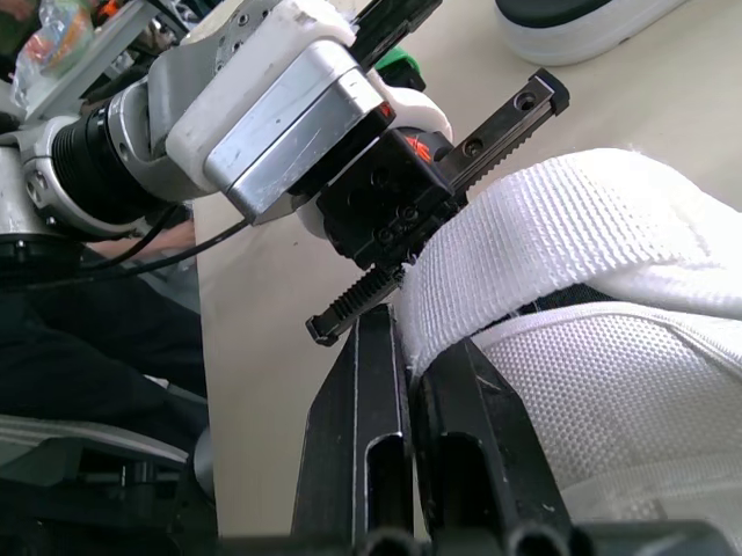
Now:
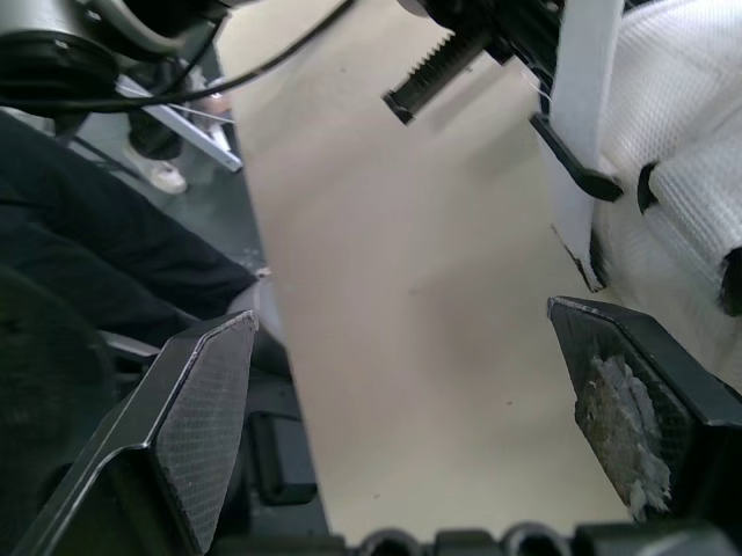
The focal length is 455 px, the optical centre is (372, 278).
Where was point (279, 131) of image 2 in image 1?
[236, 298]
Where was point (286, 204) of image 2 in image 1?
[236, 382]
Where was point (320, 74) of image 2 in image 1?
[276, 243]
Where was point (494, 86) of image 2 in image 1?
hidden
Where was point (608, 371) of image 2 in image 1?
on the gripper
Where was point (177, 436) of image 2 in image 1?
on the gripper
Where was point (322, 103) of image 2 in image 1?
[276, 275]
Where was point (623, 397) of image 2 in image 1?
on the gripper
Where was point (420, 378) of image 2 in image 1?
out of view
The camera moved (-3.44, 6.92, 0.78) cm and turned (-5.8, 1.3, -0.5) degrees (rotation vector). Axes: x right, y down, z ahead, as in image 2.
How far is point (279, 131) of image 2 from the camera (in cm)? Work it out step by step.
Same point in image 1: (236, 298)
Lens distortion: small
Without the rotation = (236, 298) rotated by (5.8, -1.3, 0.5) degrees = (225, 251)
Parallax in y = 251 - 131 = 120 px
Pixels from centre = 251 - 278 = -27 px
Depth = (focal length * move down - pixels from centre * move ahead) / parallax = (455 * 6.92 - (-27) * 0.78) / 120 = (3148.6 - (-21.06)) / 120 = 3169.66 / 120 = 26.4 cm
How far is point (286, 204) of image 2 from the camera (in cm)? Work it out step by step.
Same point in image 1: (236, 382)
Lens distortion: small
Without the rotation = (236, 382) rotated by (5.8, -1.3, 0.5) degrees = (226, 334)
Parallax in y = 334 - 204 = 130 px
Pixels from centre = 334 - 278 = 56 px
Depth = (focal length * move down - pixels from centre * move ahead) / parallax = (455 * 6.92 - 56 * 0.78) / 130 = (3148.6 - 43.68) / 130 = 3104.92 / 130 = 23.9 cm
